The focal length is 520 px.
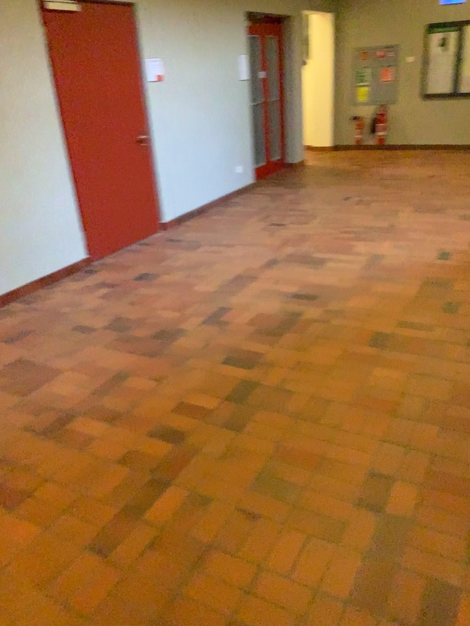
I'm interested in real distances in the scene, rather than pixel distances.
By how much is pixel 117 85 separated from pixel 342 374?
3551mm

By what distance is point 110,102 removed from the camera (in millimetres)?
4809

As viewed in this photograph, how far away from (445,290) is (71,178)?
3227 mm

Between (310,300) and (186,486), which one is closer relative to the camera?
(186,486)

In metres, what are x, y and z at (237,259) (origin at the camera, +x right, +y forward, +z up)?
(0.03, 4.64, 0.42)

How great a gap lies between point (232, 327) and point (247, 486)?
1.45 meters

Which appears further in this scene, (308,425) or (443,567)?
(308,425)

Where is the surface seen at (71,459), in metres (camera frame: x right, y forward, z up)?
(-0.73, 2.34, -0.69)

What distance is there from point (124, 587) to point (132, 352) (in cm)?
165

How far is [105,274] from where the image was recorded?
4.52m

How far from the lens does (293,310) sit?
11.8ft

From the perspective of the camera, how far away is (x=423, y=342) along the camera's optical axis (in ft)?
10.1

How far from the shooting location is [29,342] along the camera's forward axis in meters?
3.45

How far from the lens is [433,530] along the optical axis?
1.86 metres

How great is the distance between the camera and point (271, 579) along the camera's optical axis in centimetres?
172

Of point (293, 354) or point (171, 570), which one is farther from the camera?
point (293, 354)

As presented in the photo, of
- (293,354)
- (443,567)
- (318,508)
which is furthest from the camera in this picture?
(293,354)

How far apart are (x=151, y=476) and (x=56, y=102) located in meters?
3.40

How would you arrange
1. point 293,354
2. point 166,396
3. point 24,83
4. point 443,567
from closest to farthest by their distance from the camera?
point 443,567 < point 166,396 < point 293,354 < point 24,83

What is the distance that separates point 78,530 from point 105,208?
140 inches

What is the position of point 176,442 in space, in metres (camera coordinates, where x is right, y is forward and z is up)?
(-0.27, 2.40, -0.63)

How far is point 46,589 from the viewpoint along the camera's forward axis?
1.75 meters

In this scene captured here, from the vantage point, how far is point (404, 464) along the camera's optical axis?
2.17 metres
